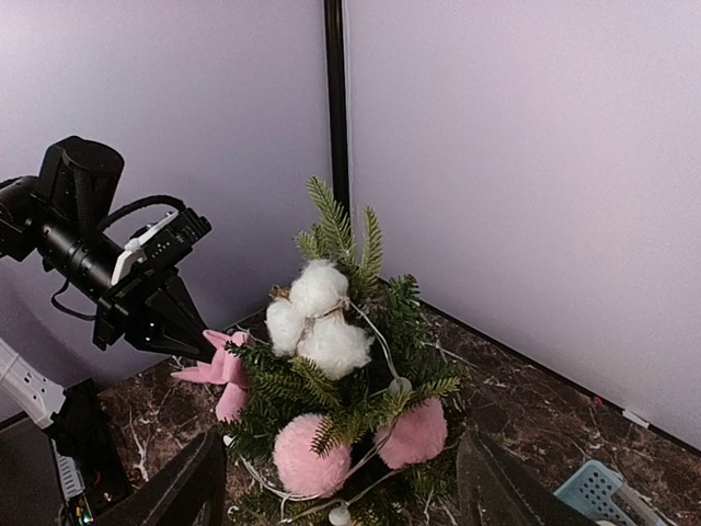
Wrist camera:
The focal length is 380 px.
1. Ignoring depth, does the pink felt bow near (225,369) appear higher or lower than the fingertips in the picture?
higher
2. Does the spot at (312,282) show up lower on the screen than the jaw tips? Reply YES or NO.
NO
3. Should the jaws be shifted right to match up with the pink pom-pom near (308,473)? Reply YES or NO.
NO
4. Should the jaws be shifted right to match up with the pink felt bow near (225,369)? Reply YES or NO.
NO
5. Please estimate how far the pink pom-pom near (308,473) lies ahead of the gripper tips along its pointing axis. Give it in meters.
~0.069 m
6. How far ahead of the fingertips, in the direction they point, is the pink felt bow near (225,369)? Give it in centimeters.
~16.6 cm
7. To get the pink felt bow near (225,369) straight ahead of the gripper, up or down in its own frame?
down
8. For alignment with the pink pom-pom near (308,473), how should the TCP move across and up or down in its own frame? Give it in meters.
left: 0.021 m, then down: 0.119 m
